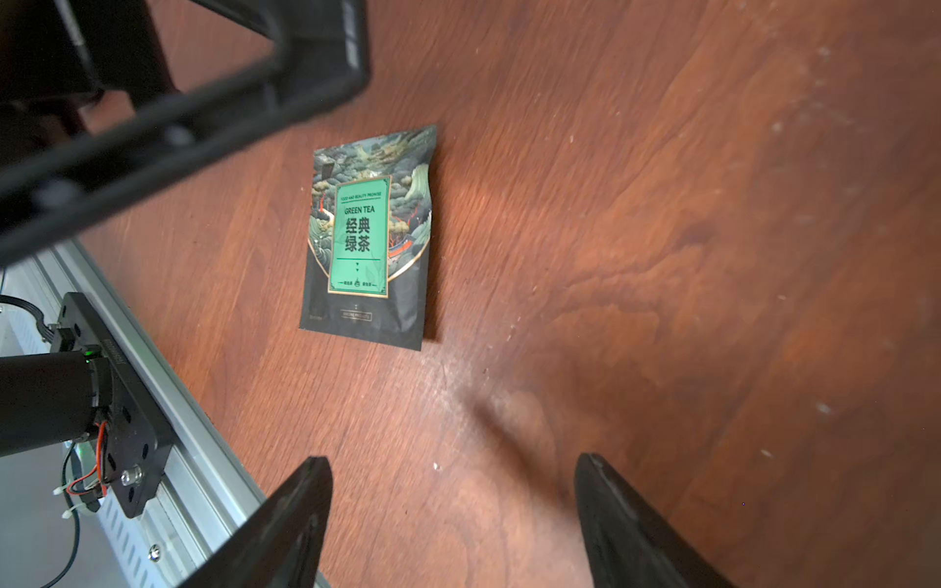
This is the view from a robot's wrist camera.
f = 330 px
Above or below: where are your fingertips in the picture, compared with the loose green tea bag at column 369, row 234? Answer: below
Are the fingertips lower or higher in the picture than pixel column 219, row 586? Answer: higher
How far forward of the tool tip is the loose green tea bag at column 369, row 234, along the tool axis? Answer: approx. 8.4cm
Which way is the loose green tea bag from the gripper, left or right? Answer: left
